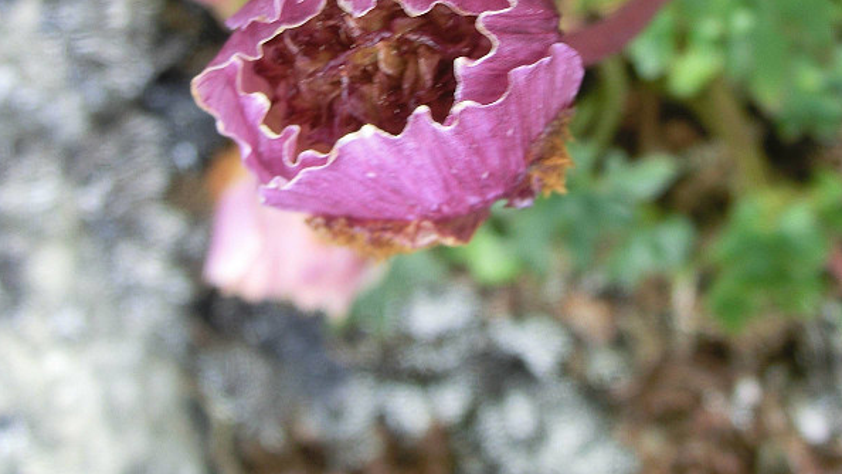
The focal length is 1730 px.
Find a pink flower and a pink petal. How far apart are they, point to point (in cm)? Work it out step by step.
Pink flower: at (397, 78), depth ≈ 10.5 cm
Pink petal: at (435, 155), depth ≈ 10.0 cm
Difference across the image ≈ 0.5 cm
Depth difference = 10.5 - 10.0 = 0.5 cm
Total distance = √(difference across the image² + depth difference²) = √(0.5² + 0.5²) = 0.7 cm
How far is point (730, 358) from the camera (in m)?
0.17
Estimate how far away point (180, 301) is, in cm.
17.3
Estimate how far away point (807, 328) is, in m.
0.17
